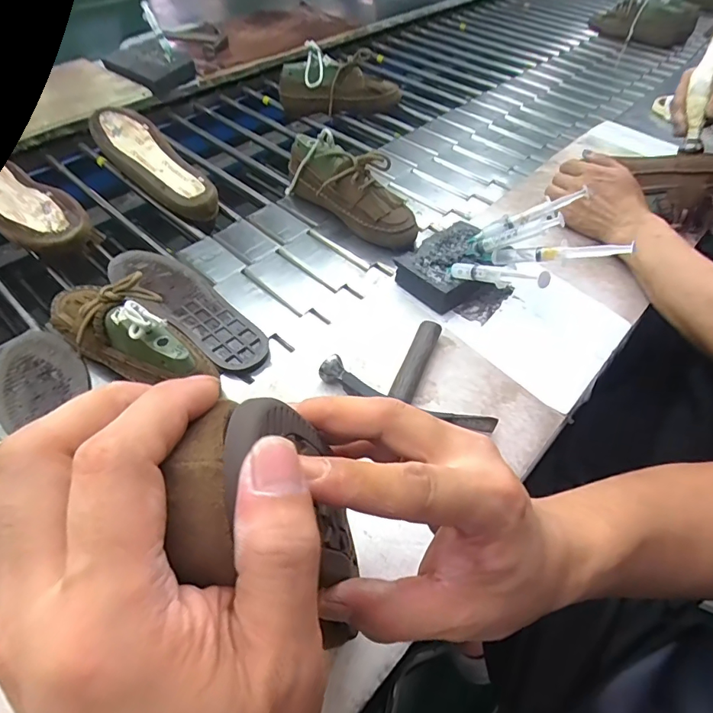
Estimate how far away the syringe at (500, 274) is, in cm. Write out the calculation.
Edges: (450, 272), (550, 281)
Physical size across the view ≈ 10.3 cm
Size in pixels = √((550 - 450)² + (281 - 272)²) = 100 px
Focal length ≈ 450 px
Depth = focal length · physical size / size in pixels = 450 · 10.3 / 100 = 46.4 cm
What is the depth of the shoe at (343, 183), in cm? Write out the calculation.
Edges: (290, 151), (418, 227)
Physical size across the view ≈ 22.7 cm
Size in pixels = √((418 - 290)² + (227 - 151)²) = 149 px
Depth = focal length · physical size / size in pixels = 450 · 22.7 / 149 = 68.6 cm
